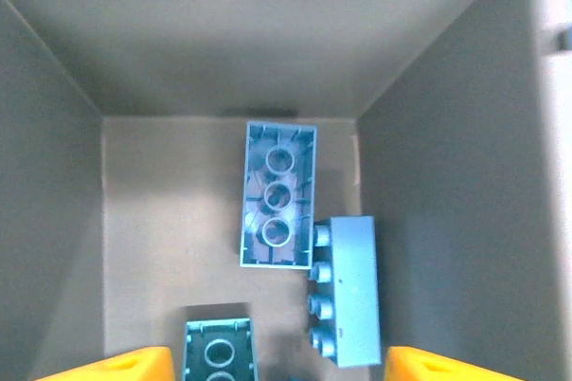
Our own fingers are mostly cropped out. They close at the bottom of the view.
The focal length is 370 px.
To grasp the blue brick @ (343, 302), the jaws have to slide right.
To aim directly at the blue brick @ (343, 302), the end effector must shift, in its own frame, down.
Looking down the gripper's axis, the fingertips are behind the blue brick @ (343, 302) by 0.059 m.
